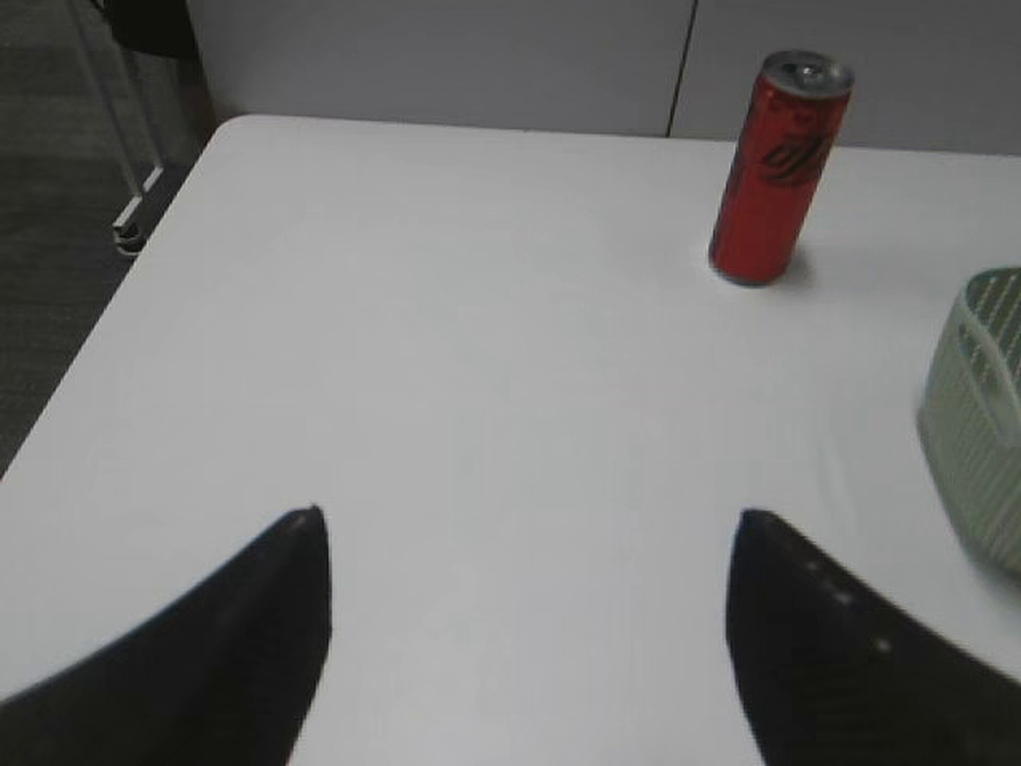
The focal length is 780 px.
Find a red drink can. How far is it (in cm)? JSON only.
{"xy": [777, 168], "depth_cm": 47.6}
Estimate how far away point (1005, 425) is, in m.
0.376
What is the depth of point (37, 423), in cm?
44.2
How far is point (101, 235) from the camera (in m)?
1.467
